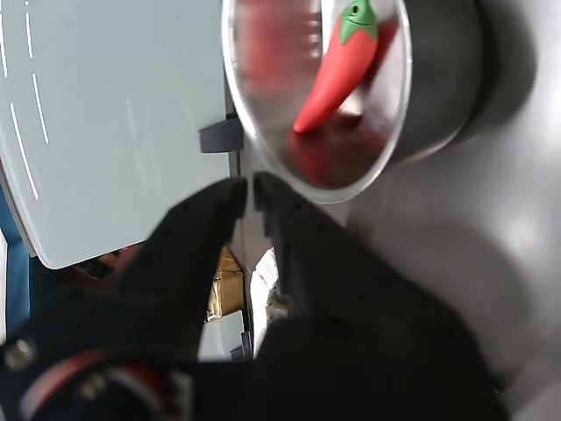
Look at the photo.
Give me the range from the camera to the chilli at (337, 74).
11.2 in
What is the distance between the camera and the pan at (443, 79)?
6.8 in
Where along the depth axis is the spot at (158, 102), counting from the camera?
20.1 in
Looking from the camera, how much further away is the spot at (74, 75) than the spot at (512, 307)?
7.8 in
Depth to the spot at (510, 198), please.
8.6 in
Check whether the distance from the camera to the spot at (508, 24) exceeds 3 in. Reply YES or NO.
YES
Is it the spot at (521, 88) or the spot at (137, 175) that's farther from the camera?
The spot at (137, 175)
